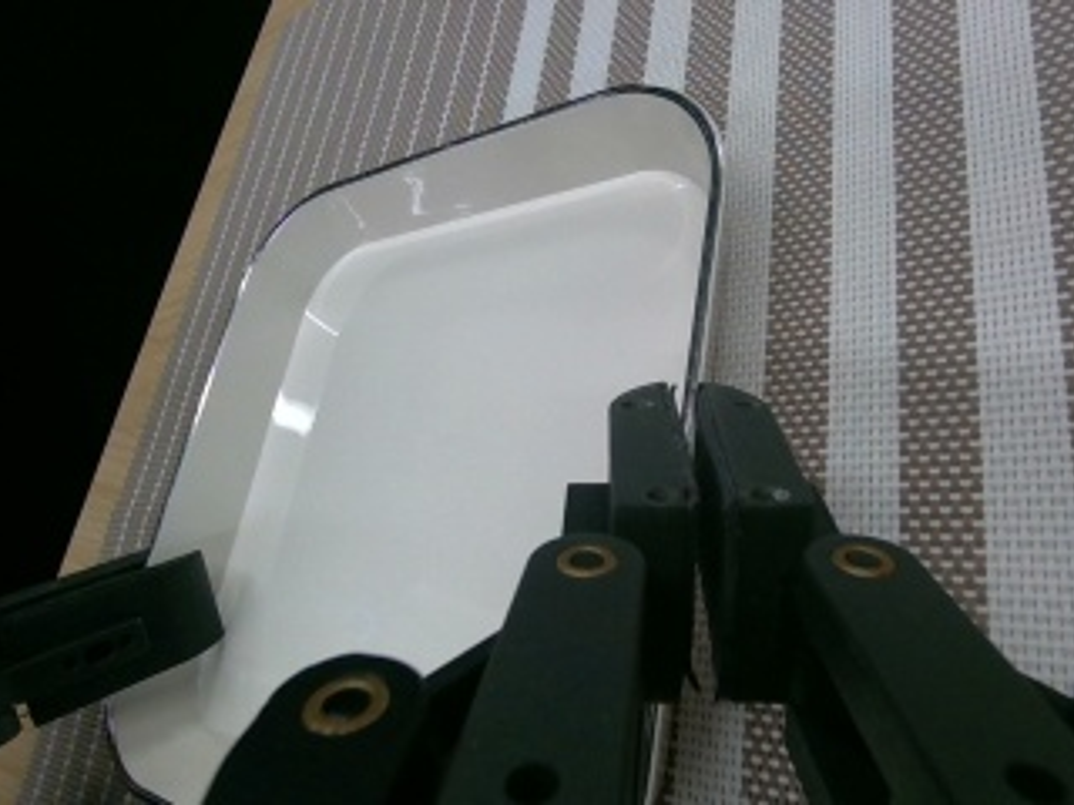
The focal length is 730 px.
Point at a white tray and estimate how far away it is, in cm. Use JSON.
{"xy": [474, 293], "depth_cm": 17.9}
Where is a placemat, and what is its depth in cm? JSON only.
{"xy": [1011, 327], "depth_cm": 10.8}
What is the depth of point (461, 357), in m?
0.174
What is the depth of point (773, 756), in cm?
10.5
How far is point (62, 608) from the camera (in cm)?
15.3
